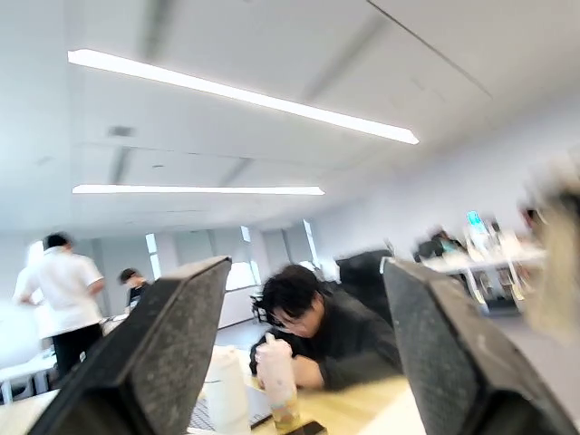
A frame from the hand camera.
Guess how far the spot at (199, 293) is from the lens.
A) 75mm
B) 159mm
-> A) 75mm
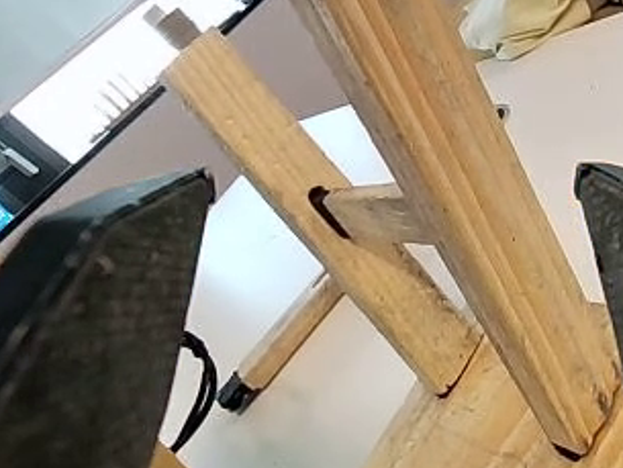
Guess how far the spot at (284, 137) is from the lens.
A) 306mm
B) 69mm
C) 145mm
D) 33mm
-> A) 306mm
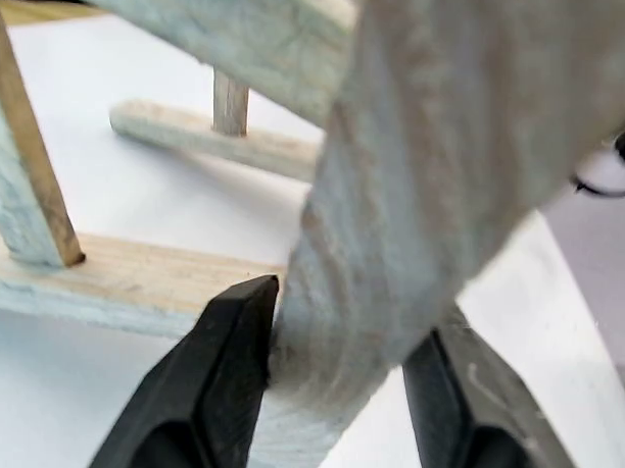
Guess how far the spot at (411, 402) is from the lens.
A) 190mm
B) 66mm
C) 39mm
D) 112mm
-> B) 66mm
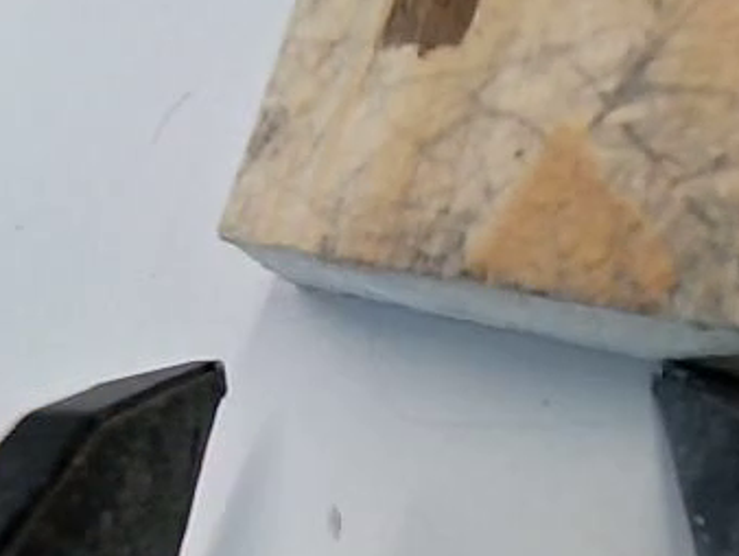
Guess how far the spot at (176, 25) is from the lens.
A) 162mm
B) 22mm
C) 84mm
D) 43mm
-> A) 162mm
